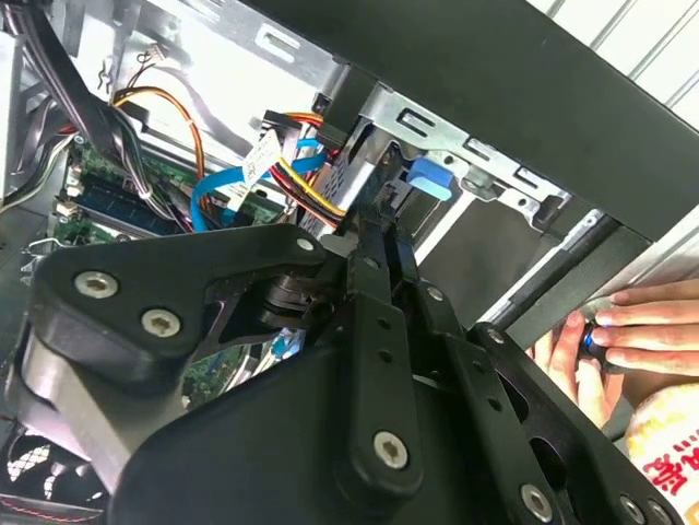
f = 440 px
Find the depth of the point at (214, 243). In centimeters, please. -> 9 centimeters
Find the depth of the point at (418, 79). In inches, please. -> 5 inches
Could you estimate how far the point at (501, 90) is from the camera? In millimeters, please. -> 125 millimeters
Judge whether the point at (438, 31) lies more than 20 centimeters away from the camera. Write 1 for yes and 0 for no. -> 0
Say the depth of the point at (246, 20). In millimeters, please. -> 115 millimeters
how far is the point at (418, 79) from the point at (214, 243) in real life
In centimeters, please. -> 7 centimeters
